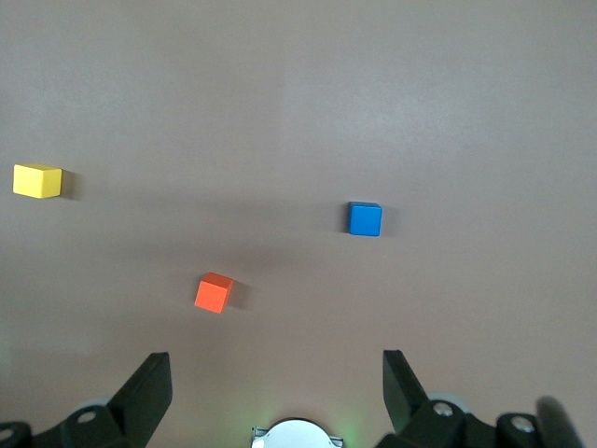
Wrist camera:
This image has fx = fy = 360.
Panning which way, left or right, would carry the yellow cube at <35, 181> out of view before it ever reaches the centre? Right
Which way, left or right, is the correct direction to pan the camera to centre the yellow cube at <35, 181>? Left
